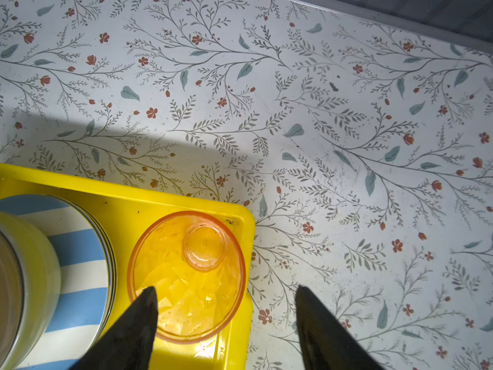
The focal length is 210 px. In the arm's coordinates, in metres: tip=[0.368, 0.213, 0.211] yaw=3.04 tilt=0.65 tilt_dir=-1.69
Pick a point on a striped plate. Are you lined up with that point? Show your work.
Striped plate: at (76, 324)
Going straight down, the gripper lands at: (225, 247)
Error right in the picture ≈ -0.167 m
Error up in the picture ≈ -0.072 m
Picture right, in the arm's axes = (cos(yaw), sin(yaw)) = (cos(3.04), sin(3.04)) = (-0.995, 0.101)
Picture up, in the arm's axes = (-sin(yaw), cos(yaw)) = (-0.101, -0.995)
Move = error right × picture right + error up × picture up = -0.167 × (-0.995, 0.101) + (-0.072) × (-0.101, -0.995) = (0.173, 0.055) m
Goal = tip + move = (0.368, 0.213) + (0.173, 0.055) = (0.541, 0.268) m
Distance to move = √(0.173² + 0.055²) = 0.182 m
Lined up (within 0.02 m)? 0.182 ≥ 0.02, so no
